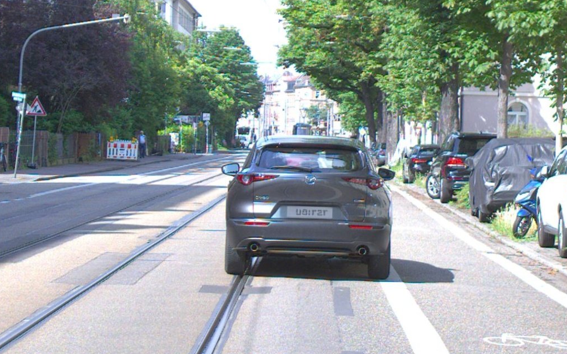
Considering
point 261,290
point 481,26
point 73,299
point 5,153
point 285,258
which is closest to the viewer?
point 73,299

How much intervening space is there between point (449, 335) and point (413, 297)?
3.45 meters

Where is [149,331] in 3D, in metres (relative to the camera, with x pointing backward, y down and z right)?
(-14.54, 1.17, -1.02)

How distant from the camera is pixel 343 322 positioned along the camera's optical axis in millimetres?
15515

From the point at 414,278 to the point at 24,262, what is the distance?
4.40 metres

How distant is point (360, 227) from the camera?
19.4 metres

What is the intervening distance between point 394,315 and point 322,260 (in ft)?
14.3

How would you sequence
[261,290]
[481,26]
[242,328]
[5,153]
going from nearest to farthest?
[242,328]
[261,290]
[481,26]
[5,153]

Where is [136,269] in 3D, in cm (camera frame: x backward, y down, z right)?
(-2098, 101, -162)

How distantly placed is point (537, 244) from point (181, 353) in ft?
55.8

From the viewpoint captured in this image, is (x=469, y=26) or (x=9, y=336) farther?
(x=469, y=26)

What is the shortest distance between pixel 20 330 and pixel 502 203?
23.6 metres

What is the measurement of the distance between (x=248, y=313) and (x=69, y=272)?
4053 millimetres

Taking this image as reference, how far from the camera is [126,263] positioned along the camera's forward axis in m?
22.0

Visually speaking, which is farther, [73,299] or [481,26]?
[481,26]

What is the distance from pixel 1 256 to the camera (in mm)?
22540

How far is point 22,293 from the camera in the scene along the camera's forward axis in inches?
680

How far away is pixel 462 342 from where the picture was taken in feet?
47.4

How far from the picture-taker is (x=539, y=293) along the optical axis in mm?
20072

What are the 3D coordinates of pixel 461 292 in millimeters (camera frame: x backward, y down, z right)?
(-19519, 1167, 1809)

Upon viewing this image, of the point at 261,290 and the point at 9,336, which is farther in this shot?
the point at 261,290

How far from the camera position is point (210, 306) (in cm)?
1666

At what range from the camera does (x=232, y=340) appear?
13887 millimetres
